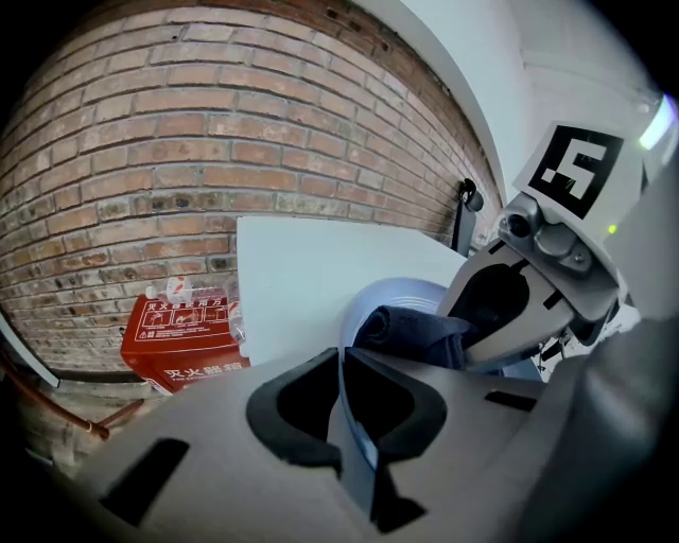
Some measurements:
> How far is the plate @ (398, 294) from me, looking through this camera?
It's roughly 19.7 cm from the lens.
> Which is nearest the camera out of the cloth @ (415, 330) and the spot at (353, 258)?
Should be the cloth @ (415, 330).
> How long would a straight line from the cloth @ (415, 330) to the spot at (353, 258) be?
Approximately 22.0 cm.
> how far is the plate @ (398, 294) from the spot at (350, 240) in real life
~23.4 cm
